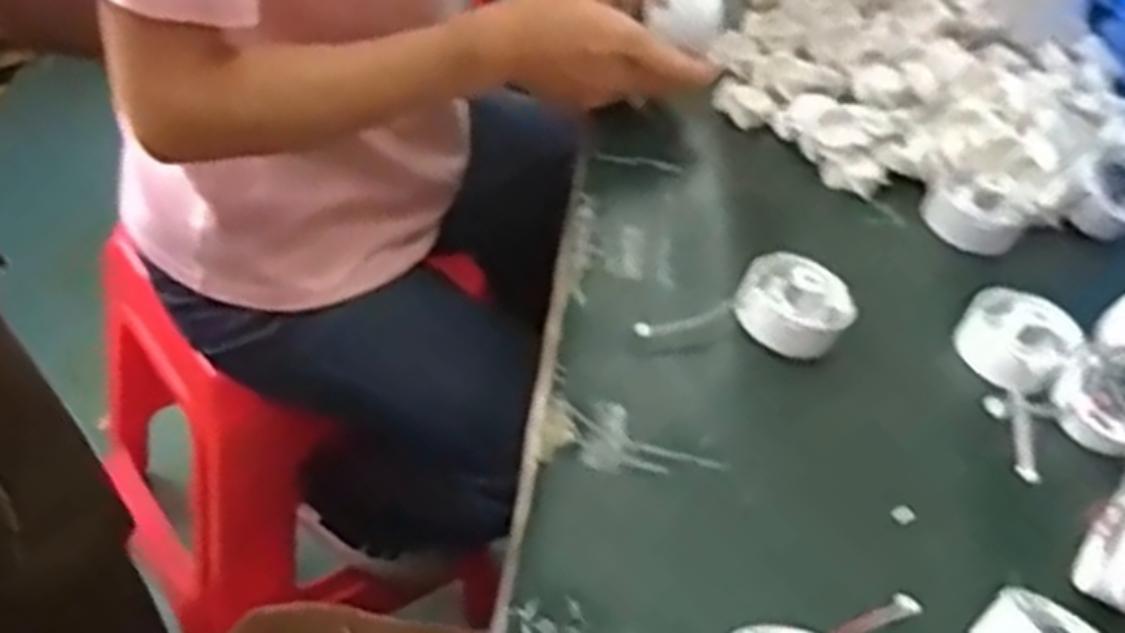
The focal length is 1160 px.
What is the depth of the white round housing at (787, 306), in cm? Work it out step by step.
Edges: (744, 273), (841, 337)
Real span: about 6.4 cm
Span in pixels = sqrt((841 - 744)^2 + (337 - 273)^2) = 116 px
Distance = focal length * real span / span in pixels = 1160 * 6.4 / 116 = 64.0 cm
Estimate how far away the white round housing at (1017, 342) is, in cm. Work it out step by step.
Edges: (968, 304), (1058, 372)
Real span: about 6.0 cm
Span in pixels = sqrt((1058 - 968)^2 + (372 - 304)^2) = 113 px
Distance = focal length * real span / span in pixels = 1160 * 6.0 / 113 = 61.6 cm
